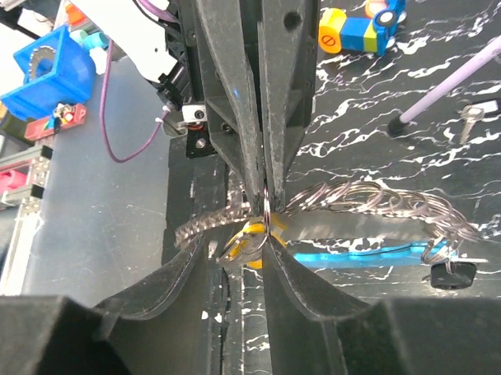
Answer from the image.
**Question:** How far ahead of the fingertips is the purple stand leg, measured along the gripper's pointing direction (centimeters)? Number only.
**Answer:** 23.7

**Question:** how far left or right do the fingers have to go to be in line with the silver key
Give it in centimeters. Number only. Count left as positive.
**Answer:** -31.1

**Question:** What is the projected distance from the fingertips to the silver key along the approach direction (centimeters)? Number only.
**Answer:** 27.9

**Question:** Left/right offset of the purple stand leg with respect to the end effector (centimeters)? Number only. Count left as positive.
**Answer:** -24.5

